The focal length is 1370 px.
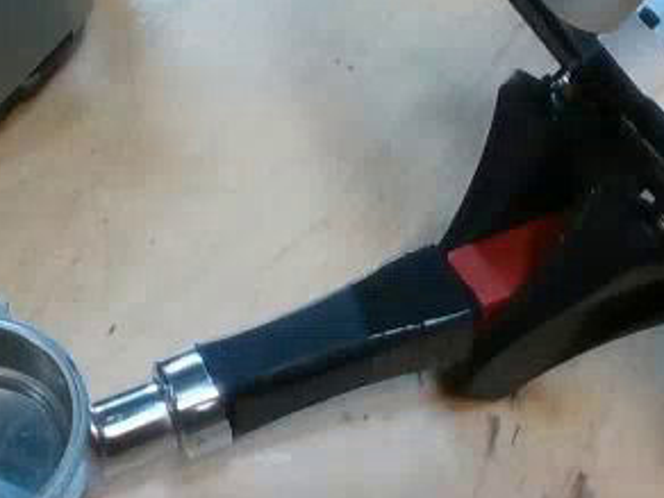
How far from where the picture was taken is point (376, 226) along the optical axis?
0.41m

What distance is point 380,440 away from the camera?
36.6cm

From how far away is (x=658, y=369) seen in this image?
0.40 meters

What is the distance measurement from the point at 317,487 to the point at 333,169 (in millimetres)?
113

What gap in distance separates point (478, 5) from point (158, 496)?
22.7cm

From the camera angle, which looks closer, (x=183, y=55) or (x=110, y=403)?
(x=110, y=403)

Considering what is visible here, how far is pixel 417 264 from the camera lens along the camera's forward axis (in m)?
0.36

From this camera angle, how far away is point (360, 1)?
18.90 inches

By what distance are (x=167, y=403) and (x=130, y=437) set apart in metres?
0.01

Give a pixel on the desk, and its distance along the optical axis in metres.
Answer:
(283,28), 0.465 metres

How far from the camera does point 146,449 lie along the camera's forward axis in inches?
13.39

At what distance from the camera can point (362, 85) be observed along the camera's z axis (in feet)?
1.49

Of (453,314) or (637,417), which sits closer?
(453,314)

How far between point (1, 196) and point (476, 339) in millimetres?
145

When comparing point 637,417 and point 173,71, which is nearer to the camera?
point 637,417

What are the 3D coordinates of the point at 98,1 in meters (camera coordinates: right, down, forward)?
(-0.077, -0.082, 0.460)

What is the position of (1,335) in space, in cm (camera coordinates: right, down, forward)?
(-7.8, 2.1, 32.8)

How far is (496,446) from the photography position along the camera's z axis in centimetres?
37.1
